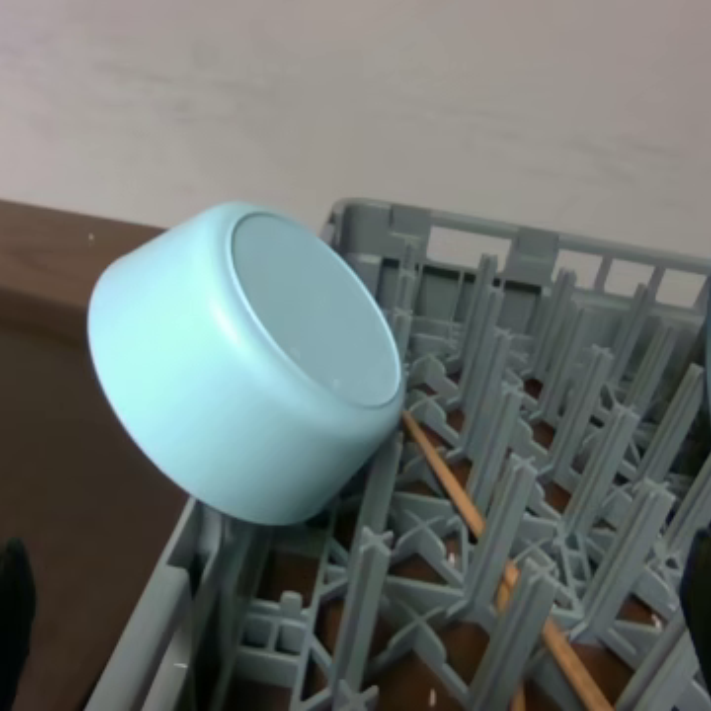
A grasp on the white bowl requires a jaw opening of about 10.3 centimeters.
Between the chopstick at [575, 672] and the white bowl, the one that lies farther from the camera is the chopstick.
